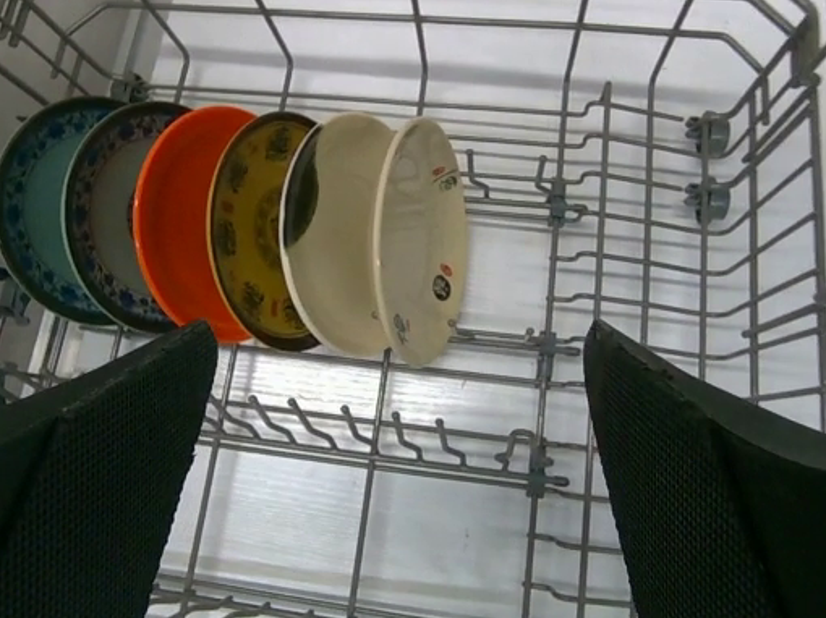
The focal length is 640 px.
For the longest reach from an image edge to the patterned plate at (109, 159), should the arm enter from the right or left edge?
right

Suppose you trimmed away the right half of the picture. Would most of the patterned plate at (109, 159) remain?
yes

